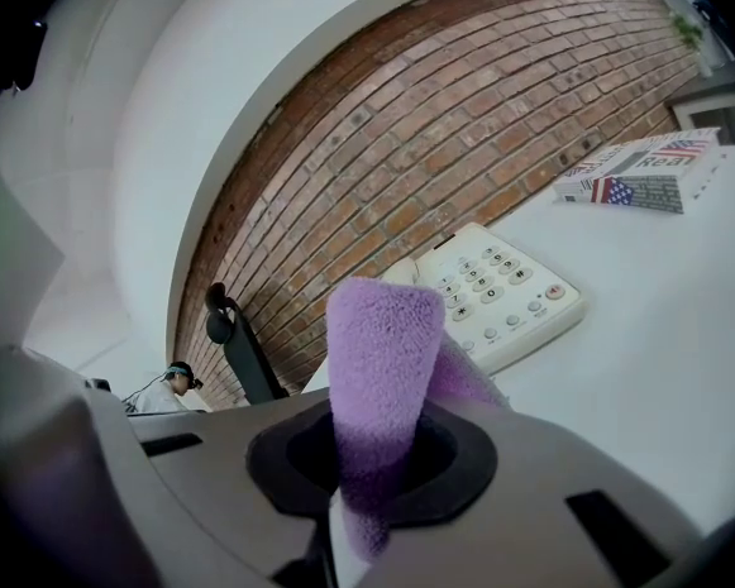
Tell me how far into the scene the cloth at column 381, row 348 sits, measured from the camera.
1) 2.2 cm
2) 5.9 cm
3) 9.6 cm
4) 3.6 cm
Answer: 2
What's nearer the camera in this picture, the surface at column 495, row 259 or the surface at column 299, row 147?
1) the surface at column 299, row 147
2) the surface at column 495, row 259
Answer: 2
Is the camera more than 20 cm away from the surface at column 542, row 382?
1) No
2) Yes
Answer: 1
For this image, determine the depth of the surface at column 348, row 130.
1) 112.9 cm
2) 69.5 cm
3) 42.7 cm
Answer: 3
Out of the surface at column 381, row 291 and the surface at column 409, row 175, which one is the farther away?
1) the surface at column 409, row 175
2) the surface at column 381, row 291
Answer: 1
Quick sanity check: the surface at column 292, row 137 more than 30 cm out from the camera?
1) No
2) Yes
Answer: 2
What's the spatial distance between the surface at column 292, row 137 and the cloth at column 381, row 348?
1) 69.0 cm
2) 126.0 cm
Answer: 1
